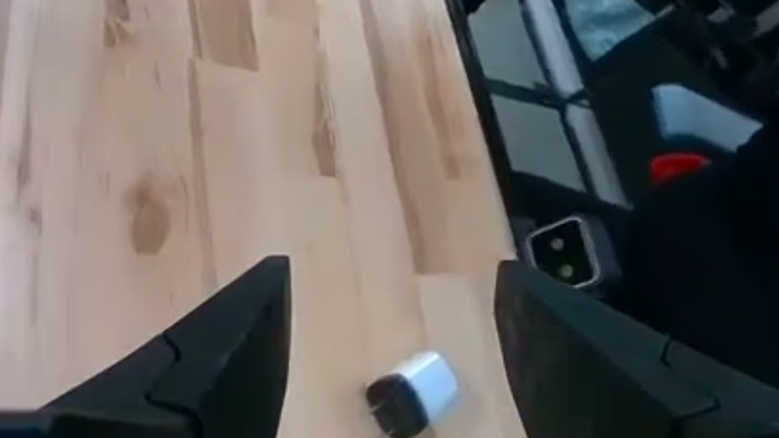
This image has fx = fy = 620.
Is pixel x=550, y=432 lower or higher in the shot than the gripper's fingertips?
lower

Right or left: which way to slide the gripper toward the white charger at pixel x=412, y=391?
right

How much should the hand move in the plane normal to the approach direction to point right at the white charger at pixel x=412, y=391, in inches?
0.9 in right and 5.2 in down

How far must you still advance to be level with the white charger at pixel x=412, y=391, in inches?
5.7 in

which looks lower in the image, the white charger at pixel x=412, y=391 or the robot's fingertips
the white charger at pixel x=412, y=391

